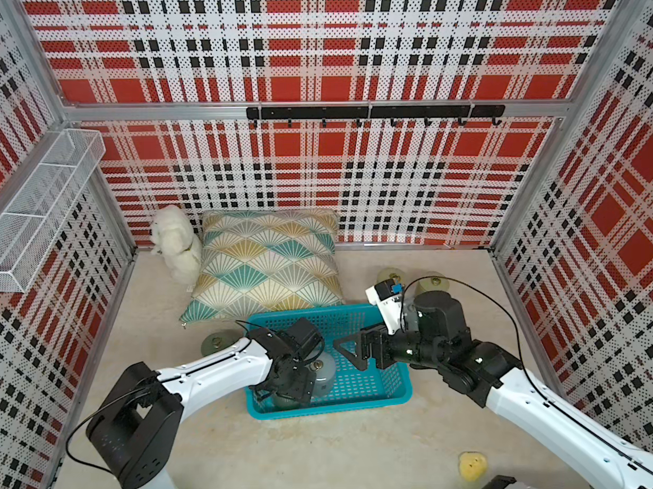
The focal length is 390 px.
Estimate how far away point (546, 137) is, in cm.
99.1
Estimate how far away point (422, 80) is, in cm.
88.6
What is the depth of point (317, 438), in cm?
86.3
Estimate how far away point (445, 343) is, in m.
0.574
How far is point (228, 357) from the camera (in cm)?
56.7
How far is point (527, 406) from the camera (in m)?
0.490
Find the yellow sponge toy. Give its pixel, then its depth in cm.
(471, 464), 80.1 cm
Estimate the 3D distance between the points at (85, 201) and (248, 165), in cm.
44.9
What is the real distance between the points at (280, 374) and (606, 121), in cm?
88.3
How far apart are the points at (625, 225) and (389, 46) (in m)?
0.611
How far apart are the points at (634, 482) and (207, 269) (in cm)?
86.4
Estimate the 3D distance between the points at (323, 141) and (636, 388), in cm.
87.2
